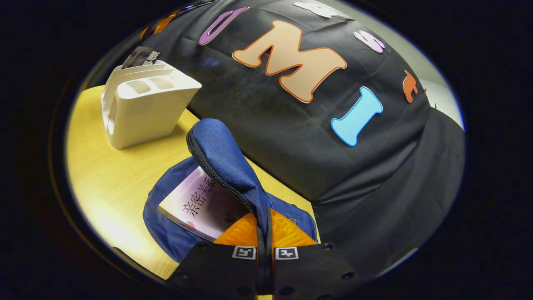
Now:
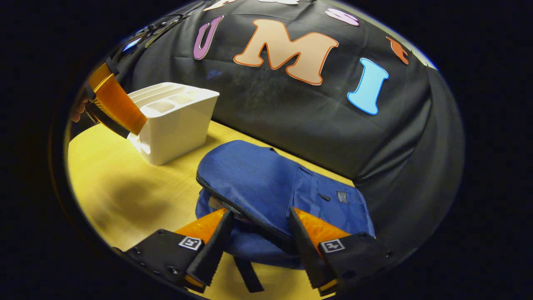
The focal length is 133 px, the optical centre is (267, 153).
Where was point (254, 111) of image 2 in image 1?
[231, 112]
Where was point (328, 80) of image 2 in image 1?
[318, 100]
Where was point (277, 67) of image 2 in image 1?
[271, 73]
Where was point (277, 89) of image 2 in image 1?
[263, 96]
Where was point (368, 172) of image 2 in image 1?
[328, 198]
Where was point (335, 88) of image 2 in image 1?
[322, 110]
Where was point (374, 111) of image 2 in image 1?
[353, 142]
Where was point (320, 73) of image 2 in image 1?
[313, 91]
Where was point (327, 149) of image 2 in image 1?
[293, 168]
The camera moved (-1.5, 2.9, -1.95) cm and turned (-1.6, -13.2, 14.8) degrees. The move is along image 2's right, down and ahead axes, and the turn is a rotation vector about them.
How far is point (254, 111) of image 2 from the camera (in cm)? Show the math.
Same point in image 1: (231, 112)
Lens distortion: too large to triangulate
Depth: about 49.7 cm
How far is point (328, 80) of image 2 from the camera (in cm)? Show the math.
Same point in image 1: (318, 100)
Lens distortion: too large to triangulate
Depth: about 38.6 cm
